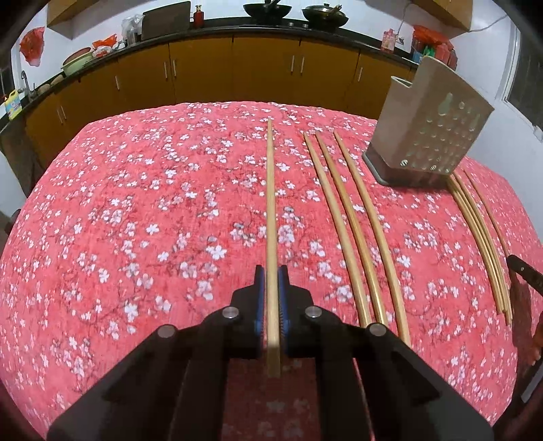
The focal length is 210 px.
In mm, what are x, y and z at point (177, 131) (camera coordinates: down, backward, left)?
(-114, -230, 119)

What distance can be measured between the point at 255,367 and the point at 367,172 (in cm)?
21.1

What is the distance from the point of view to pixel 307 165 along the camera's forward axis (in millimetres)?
203

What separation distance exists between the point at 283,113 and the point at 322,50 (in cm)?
109.4

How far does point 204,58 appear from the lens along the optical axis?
0.891 metres

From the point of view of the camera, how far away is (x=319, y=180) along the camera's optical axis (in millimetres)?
190

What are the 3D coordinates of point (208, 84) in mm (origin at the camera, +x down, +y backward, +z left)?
(-841, -1042, 383)

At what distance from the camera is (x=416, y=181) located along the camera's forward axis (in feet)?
0.655

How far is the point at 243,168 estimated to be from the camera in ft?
0.631

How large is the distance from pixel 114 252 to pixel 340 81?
1428 mm

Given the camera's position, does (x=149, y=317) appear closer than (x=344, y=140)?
Yes

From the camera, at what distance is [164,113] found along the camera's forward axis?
26.4 cm

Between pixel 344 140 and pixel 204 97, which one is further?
pixel 204 97

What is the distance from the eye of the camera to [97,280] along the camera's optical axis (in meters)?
0.111

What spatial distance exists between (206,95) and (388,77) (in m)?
1.222

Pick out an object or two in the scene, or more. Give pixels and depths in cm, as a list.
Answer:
- red cloth (136, 204): 15.7 cm
- perforated holder (438, 136): 14.5 cm

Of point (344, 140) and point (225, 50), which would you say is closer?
point (344, 140)

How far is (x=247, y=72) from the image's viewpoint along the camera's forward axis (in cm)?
100.6
